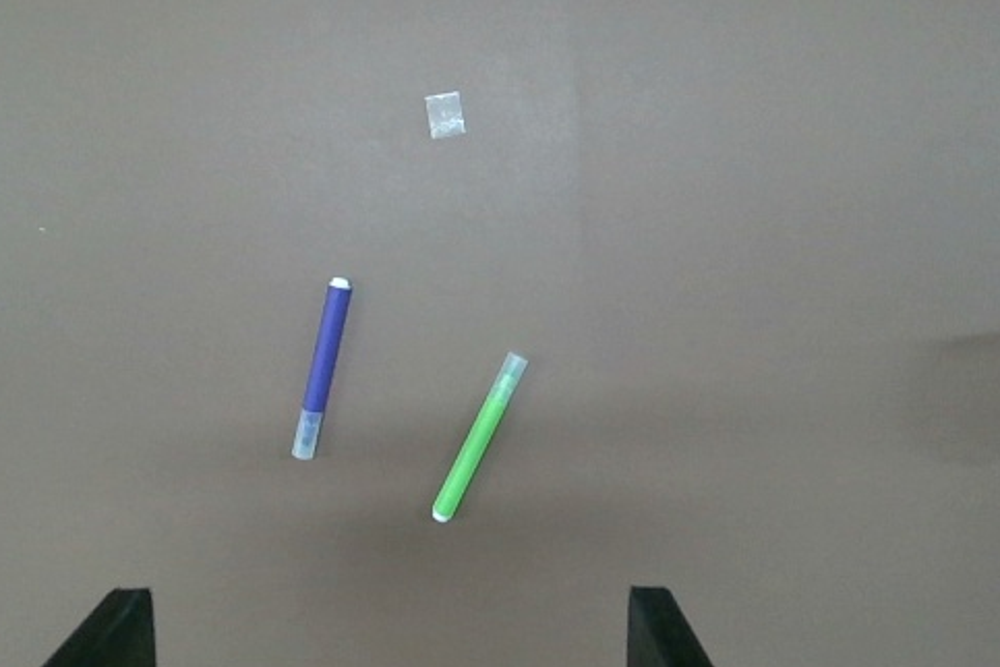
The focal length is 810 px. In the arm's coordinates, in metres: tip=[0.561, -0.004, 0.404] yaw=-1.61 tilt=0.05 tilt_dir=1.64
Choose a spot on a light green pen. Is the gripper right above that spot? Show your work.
Light green pen: at (479, 438)
Going straight down, the gripper lands at: (456, 336)
Error right in the picture ≈ 0.016 m
Error up in the picture ≈ -0.071 m
Picture right, in the arm's axes = (cos(yaw), sin(yaw)) = (cos(-1.61), sin(-1.61)) = (-0.039, -0.999)
Picture up, in the arm's axes = (-sin(yaw), cos(yaw)) = (0.999, -0.039)
Move = error right · picture right + error up · picture up = 0.016 · (-0.039, -0.999) + (-0.071) · (0.999, -0.039) = (-0.072, -0.013) m
Goal = tip + move = (0.561, -0.004) + (-0.072, -0.013) = (0.489, -0.017) m
Length of the move = √((-0.072)² + (-0.013)²) = 0.073 m
Lined up (within 0.02 m)? 0.073 ≥ 0.02, so no
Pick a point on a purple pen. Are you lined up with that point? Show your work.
Purple pen: at (321, 369)
Going straight down, the gripper lands at: (456, 336)
Error right in the picture ≈ -0.095 m
Error up in the picture ≈ -0.022 m
Picture right, in the arm's axes = (cos(yaw), sin(yaw)) = (cos(-1.61), sin(-1.61)) = (-0.039, -0.999)
Picture up, in the arm's axes = (-sin(yaw), cos(yaw)) = (0.999, -0.039)
Move = error right · picture right + error up · picture up = -0.095 · (-0.039, -0.999) + (-0.022) · (0.999, -0.039) = (-0.018, 0.096) m
Goal = tip + move = (0.561, -0.004) + (-0.018, 0.096) = (0.543, 0.092) m
Length of the move = √((-0.018)² + 0.096²) = 0.098 m
Lined up (within 0.02 m)? 0.098 ≥ 0.02, so no
